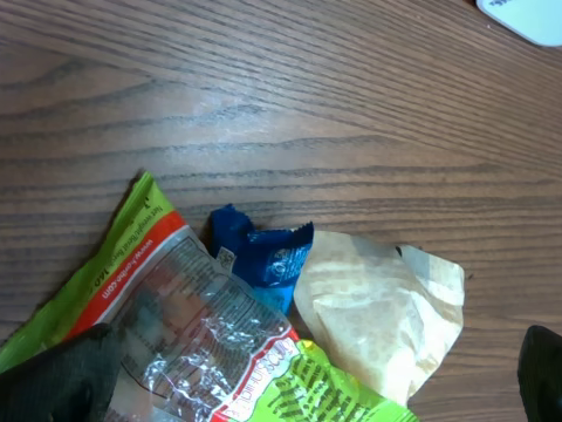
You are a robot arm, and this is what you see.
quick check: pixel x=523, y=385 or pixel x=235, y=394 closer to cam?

Pixel x=523, y=385.

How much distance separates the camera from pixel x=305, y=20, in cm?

Around 20.8 centimeters.

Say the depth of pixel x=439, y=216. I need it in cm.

Around 26.2 centimeters.

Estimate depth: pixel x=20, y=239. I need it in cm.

Around 18.5 centimeters.

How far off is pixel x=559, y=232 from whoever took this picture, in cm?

Around 31.0 centimeters.

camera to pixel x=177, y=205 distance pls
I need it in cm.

Around 20.4 centimeters.

